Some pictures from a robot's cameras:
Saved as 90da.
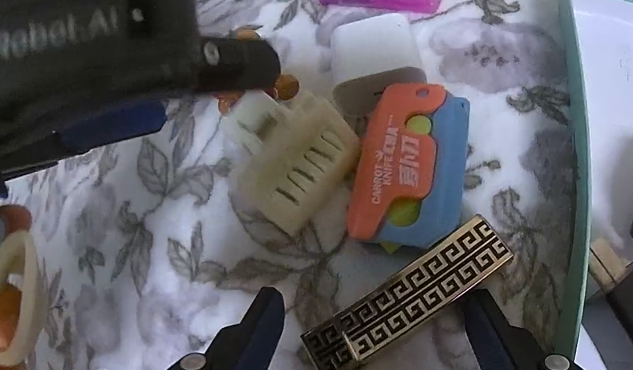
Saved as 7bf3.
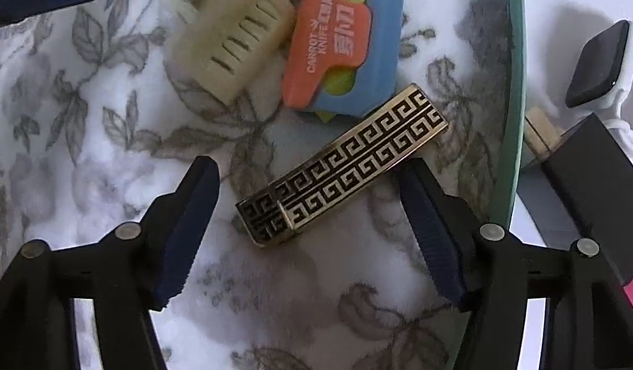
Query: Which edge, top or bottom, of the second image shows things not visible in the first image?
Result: Bottom.
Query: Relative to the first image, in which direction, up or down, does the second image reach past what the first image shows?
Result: Down.
